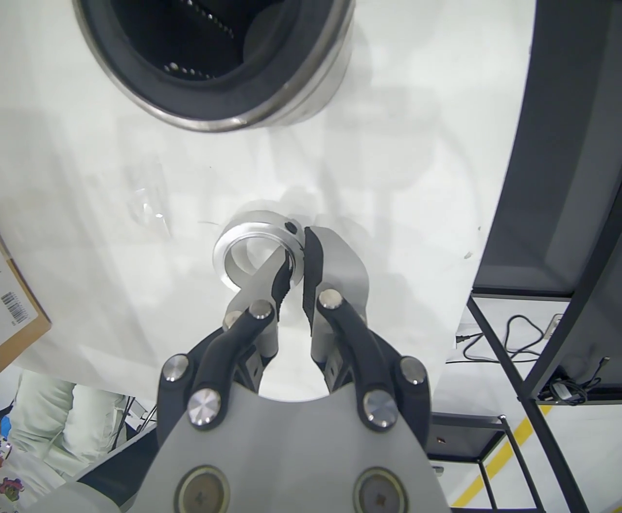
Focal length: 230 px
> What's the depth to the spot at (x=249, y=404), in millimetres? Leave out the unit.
58
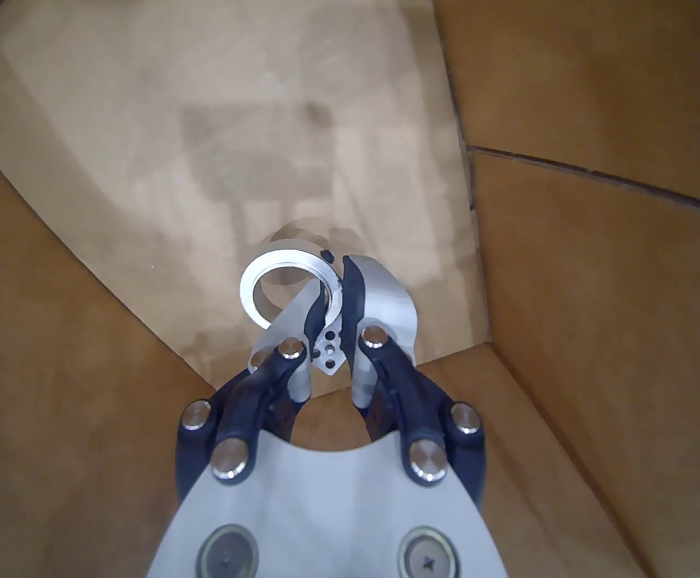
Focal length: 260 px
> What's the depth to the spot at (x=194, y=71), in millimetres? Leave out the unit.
106
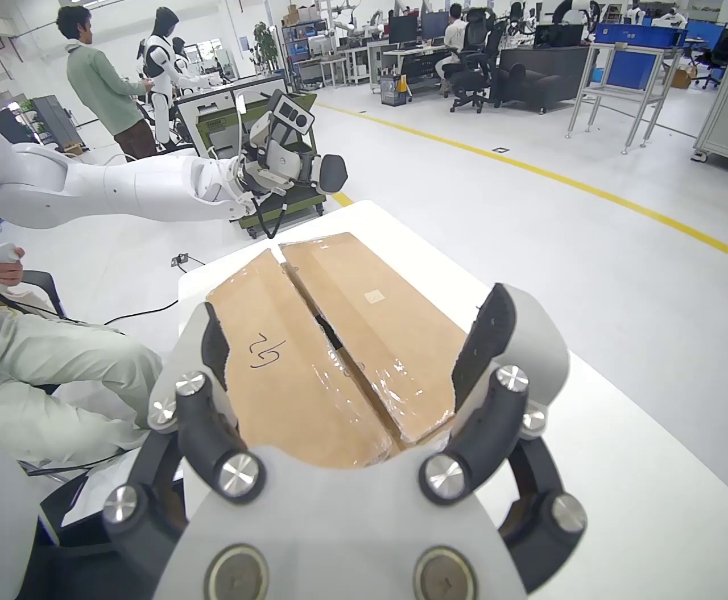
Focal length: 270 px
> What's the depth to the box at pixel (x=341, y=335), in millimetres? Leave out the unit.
281
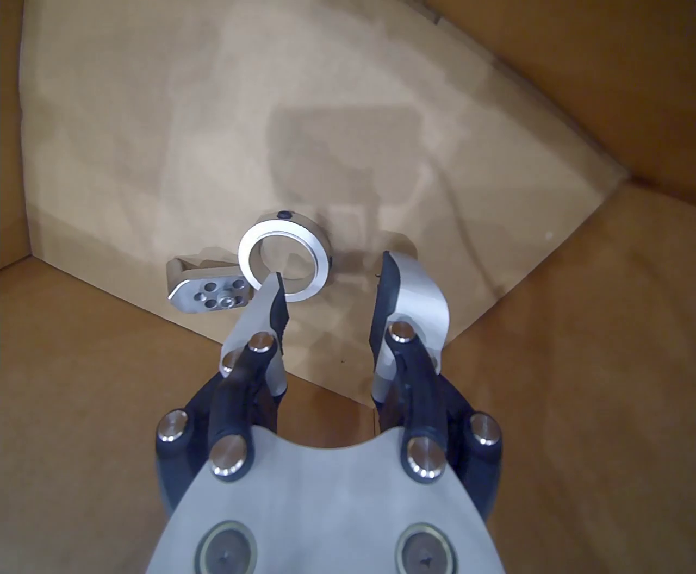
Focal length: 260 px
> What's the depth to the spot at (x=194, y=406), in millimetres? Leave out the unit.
76
